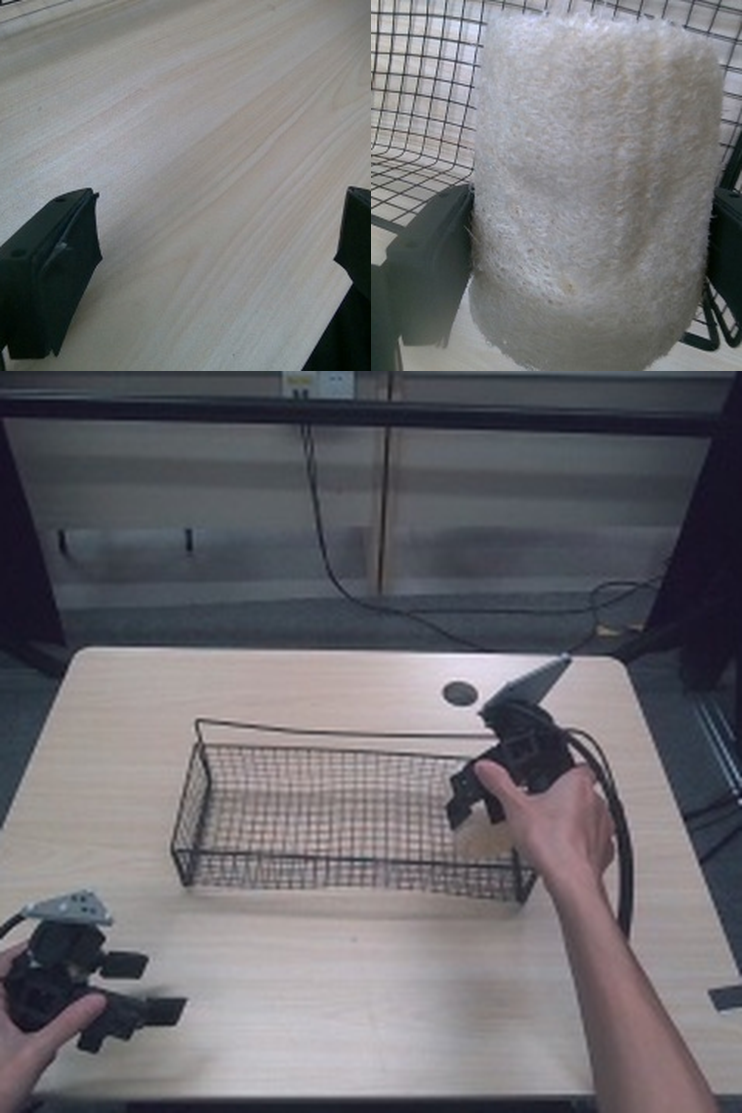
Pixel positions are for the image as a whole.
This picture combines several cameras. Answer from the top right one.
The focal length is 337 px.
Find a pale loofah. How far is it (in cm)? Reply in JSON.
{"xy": [599, 186], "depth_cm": 6.8}
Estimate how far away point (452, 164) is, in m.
0.228
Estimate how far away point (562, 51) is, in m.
0.063
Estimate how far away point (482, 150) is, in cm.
7.7
